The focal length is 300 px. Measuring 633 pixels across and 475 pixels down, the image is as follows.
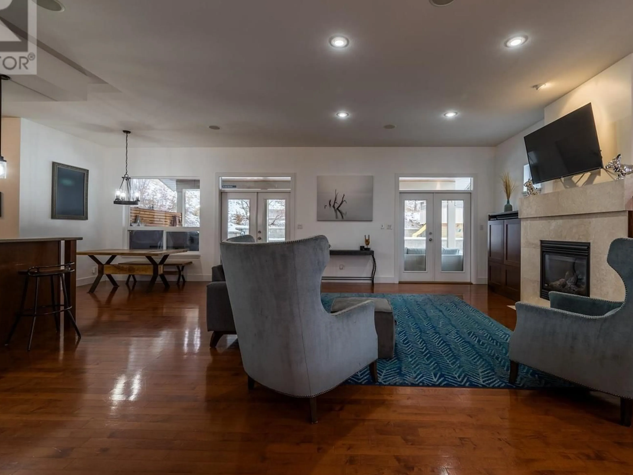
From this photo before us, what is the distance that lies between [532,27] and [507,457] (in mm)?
3005

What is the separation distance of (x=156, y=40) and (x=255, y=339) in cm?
271

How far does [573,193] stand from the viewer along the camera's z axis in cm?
322

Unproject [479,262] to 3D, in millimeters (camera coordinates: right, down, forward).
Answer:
(3365, 494, 5997)

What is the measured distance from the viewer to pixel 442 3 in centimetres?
207

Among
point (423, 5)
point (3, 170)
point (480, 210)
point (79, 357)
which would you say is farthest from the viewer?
point (480, 210)

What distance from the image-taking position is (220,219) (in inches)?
261

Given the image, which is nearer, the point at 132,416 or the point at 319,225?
the point at 132,416

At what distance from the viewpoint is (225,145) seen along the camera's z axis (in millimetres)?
6256

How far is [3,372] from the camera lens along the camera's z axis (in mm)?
2496

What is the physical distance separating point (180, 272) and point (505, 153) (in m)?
6.62

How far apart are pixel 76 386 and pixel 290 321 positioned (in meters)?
1.73

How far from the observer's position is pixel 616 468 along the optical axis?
1.32 metres

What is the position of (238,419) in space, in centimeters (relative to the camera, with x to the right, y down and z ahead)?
(-44, 104, 182)

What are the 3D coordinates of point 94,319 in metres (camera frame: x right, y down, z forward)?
(-2.64, 0.97, 3.86)

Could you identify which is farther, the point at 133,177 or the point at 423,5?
the point at 133,177

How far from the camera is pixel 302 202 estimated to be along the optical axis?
20.9 ft

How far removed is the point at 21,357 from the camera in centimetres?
278

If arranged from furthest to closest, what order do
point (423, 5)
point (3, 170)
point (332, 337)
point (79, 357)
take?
1. point (3, 170)
2. point (79, 357)
3. point (423, 5)
4. point (332, 337)

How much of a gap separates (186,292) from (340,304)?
386 centimetres

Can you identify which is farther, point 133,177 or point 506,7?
point 133,177

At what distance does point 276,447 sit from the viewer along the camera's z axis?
1572 mm

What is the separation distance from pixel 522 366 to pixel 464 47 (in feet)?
9.15
